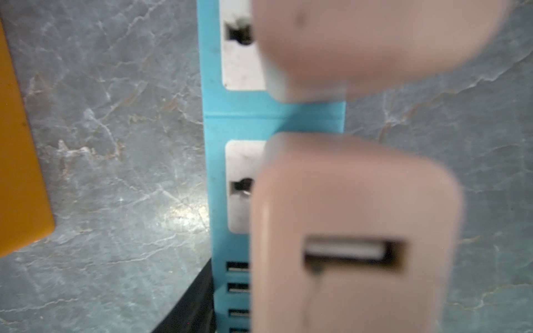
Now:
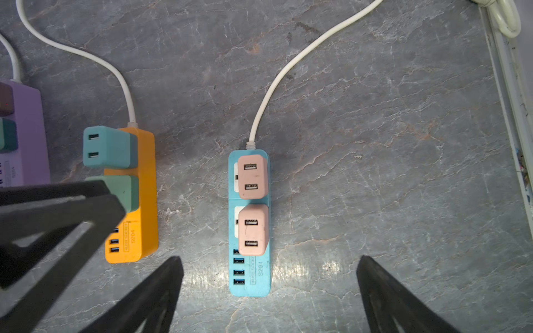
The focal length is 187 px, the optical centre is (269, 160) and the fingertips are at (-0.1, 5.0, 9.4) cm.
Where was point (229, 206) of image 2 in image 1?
[208, 142]
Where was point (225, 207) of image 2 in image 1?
[203, 149]
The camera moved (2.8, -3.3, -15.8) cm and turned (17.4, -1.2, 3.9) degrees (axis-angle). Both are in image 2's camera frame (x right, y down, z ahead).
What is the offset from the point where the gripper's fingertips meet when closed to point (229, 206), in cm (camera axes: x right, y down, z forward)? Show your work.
Match in image 1: (208, 142)
Lens distortion: small
Without the rotation = (208, 142) rotated by (-17.4, 1.2, -3.9) degrees = (212, 203)
Parallax in x = 212 - 229 = -17 px
Pixels from centre = 212 - 269 = -57 px
Depth = (focal length * move right - pixels from centre * move ahead) / parallax = (187 * 2.8 - (-57) * (-15.8)) / (-17) = (523.6 - 900.6) / (-17) = -377 / (-17) = 22.2 cm
Right of the camera ≈ -4.7 cm
Down from the camera ≈ 5.2 cm
Offset = (right, down, depth) - fingertips = (-4.7, 5.2, 22.2) - (-0.1, 5.0, 9.4) = (-4.6, 0.2, 12.8) cm
Between the fingers? no
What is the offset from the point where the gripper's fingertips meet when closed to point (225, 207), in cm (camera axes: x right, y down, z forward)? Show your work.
Match in image 1: (203, 149)
Lens distortion: small
Without the rotation = (203, 149) rotated by (-17.4, 1.2, -3.9) degrees = (207, 211)
Parallax in x = 207 - 225 = -18 px
Pixels from centre = 207 - 269 = -62 px
Depth = (focal length * move right - pixels from centre * move ahead) / parallax = (187 * 2.8 - (-62) * (-15.8)) / (-18) = (523.6 - 979.6) / (-18) = -456 / (-18) = 25.3 cm
Right of the camera ≈ -5.9 cm
Down from the camera ≈ 6.0 cm
Offset = (right, down, depth) - fingertips = (-5.9, 6.0, 25.3) - (-0.1, 5.0, 9.4) = (-5.8, 1.0, 15.9) cm
Between the fingers? no
